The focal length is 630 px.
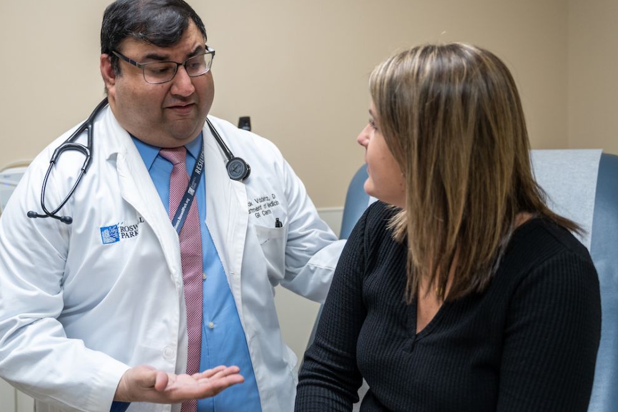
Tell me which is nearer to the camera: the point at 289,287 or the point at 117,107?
the point at 117,107

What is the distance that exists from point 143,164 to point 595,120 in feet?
5.53

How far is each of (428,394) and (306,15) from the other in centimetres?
159

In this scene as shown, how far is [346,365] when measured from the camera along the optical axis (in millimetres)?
1160

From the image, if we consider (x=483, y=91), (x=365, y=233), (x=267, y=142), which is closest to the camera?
(x=483, y=91)

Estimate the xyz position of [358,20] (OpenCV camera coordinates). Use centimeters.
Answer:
(18, -68, 231)

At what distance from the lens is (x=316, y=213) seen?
169cm

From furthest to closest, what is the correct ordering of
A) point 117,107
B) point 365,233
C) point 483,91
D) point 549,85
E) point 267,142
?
point 549,85 > point 267,142 > point 117,107 > point 365,233 > point 483,91

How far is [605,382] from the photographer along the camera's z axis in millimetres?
1396

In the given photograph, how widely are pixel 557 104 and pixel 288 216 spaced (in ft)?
4.55

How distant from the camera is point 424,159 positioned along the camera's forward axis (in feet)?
3.22

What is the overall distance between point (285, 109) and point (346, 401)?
4.29 ft

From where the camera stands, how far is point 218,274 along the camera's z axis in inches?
55.8

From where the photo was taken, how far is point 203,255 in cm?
142

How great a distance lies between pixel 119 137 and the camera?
141cm

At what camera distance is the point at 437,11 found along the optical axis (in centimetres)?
239

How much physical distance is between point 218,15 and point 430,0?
31.9 inches

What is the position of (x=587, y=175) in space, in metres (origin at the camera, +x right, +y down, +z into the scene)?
(0.68, -0.08, 1.60)

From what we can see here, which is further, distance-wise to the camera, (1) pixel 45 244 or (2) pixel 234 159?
(2) pixel 234 159

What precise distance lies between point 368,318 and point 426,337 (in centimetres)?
13

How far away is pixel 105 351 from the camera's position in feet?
4.36

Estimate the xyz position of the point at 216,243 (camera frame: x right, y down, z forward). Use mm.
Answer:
(-213, 85, 1439)

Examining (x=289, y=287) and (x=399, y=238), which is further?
(x=289, y=287)
